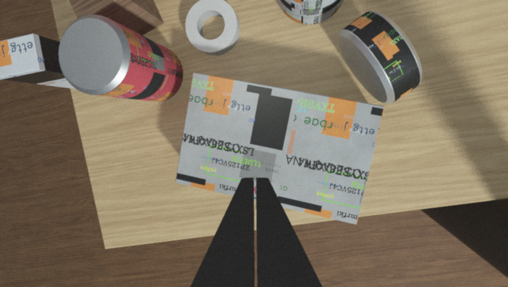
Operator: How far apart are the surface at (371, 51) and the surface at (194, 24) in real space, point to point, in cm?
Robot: 19.3 cm
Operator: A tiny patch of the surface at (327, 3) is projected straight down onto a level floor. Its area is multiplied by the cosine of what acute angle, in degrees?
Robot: 90 degrees
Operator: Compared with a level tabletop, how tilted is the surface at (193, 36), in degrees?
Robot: 0 degrees
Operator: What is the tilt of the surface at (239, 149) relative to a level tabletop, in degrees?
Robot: 0 degrees
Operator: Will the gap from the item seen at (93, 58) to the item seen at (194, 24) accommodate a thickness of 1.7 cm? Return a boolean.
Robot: True
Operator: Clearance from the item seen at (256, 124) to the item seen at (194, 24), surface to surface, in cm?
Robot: 2.7 cm
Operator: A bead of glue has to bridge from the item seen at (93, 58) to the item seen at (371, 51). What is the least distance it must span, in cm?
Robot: 17.6 cm
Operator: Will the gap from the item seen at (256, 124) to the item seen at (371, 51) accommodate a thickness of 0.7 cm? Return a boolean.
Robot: False
